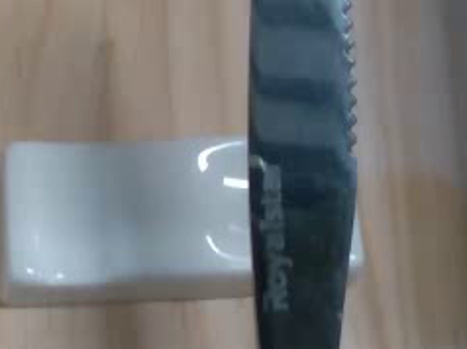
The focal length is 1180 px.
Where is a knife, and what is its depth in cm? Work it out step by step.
Position in the image: (303, 171)
Opposite edges: (250, 102), (352, 102)
Span in pixels = 352 - 250 = 102 px
Actual span: about 1.4 cm
Distance = focal length * actual span / span in pixels = 1180 * 1.4 / 102 = 16.2 cm
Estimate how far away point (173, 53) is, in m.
0.273
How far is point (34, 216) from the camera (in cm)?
24.4
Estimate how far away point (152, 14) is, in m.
0.276
